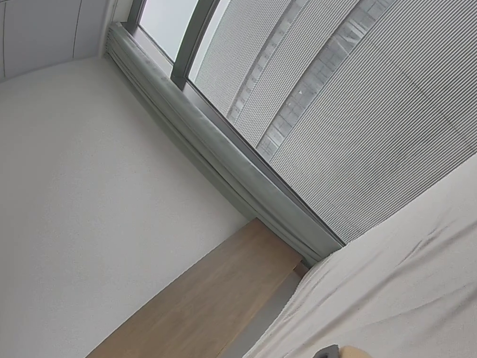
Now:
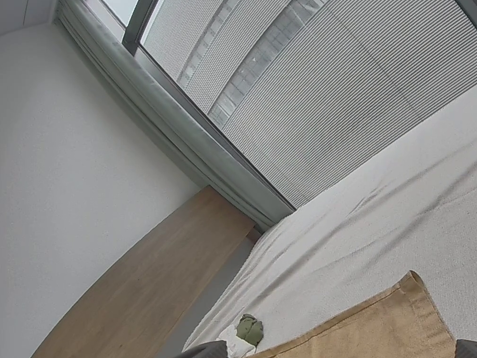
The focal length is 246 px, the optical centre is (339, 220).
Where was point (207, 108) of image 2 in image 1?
[256, 141]
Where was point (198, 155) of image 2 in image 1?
[246, 189]
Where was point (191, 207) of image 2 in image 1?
[239, 239]
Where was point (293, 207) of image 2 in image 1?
[341, 242]
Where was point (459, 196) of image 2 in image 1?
out of view
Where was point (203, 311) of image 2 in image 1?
[245, 347]
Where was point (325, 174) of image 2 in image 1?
[375, 208]
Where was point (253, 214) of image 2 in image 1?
[300, 248]
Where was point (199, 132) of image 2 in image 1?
[246, 166]
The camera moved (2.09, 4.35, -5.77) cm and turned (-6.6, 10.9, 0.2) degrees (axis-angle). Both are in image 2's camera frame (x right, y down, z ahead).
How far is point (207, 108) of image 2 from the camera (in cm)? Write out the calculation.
Match in image 1: (256, 141)
Lens distortion: too large to triangulate
Estimated depth: about 131.9 cm
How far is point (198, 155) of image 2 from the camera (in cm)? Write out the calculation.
Match in image 1: (246, 189)
Lens distortion: too large to triangulate
Estimated depth: about 125.7 cm
